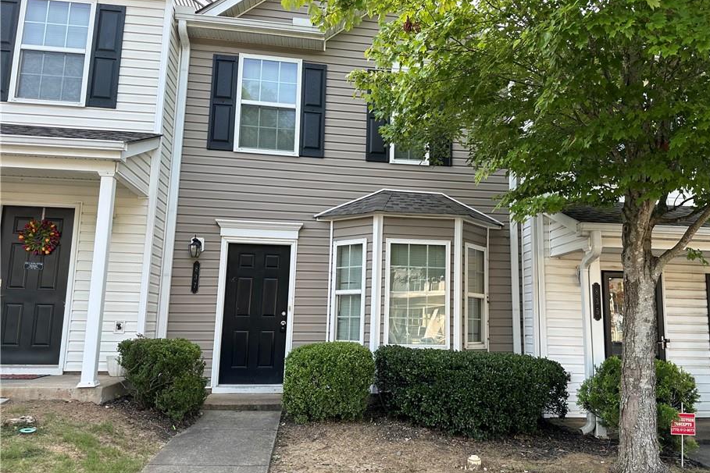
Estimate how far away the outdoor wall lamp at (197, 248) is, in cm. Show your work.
Edges: (196, 234), (196, 259)
True size: about 34.5 cm
Size in the image = 259 - 234 = 25 px
Focal length: about 490 px
Distance = focal length * true size / size in the image = 490 * 34.5 / 25 = 676.2 cm
